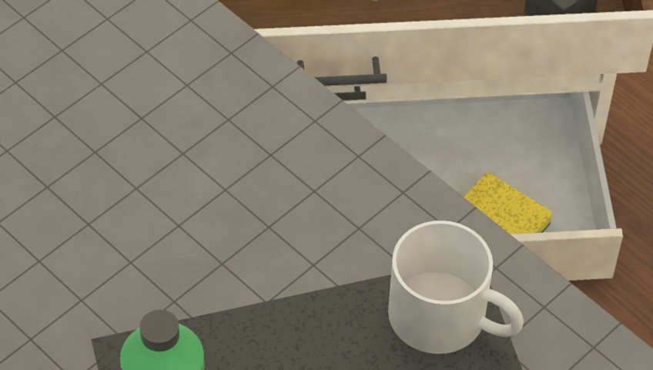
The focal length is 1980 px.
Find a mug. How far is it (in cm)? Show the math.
Position in the image: (444, 276)
Edge pixels: (430, 222), (463, 347)
Size in the image = sqrt((463 - 430)^2 + (347 - 222)^2) = 129 px
Physical size: about 11.0 cm
Distance = focal length * physical size / size in the image = 1980 * 11.0 / 129 = 168.8 cm
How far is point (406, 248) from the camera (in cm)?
166.9
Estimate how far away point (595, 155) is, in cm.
261.7
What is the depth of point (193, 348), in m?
1.541
